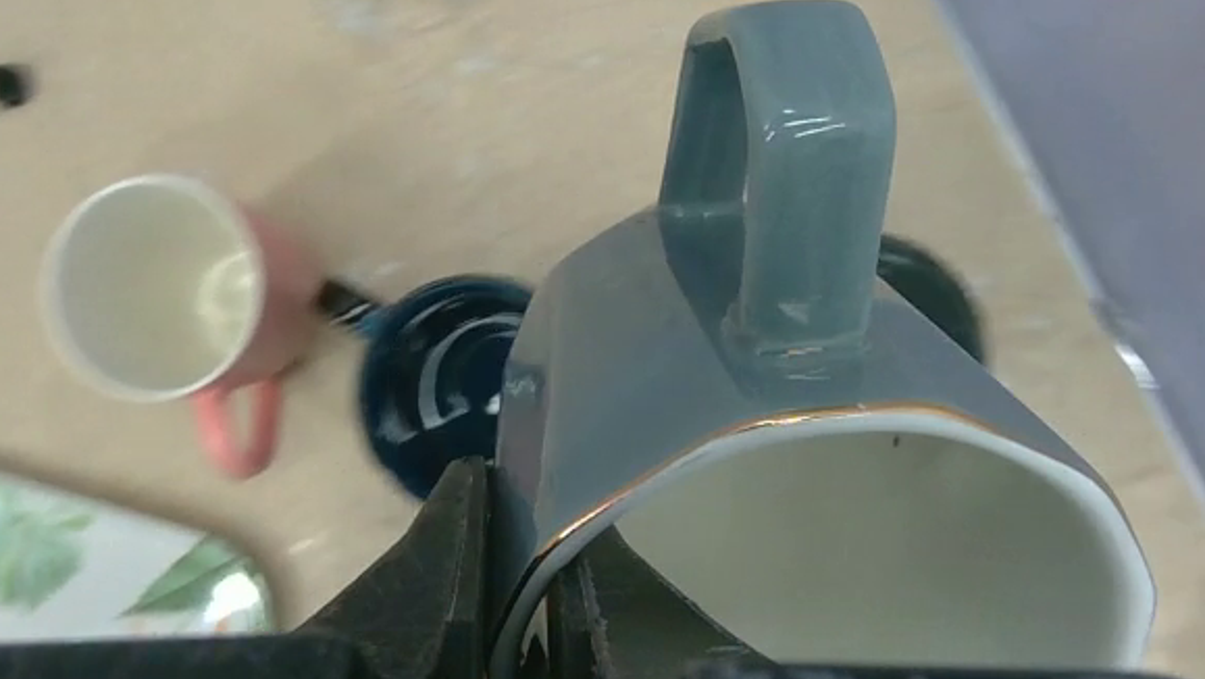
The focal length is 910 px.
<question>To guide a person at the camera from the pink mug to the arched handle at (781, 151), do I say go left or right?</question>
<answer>Right</answer>
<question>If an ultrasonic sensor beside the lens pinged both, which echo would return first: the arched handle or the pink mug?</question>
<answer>The arched handle</answer>
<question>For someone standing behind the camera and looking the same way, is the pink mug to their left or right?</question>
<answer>Left</answer>
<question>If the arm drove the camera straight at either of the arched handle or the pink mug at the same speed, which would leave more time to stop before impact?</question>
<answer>The pink mug</answer>
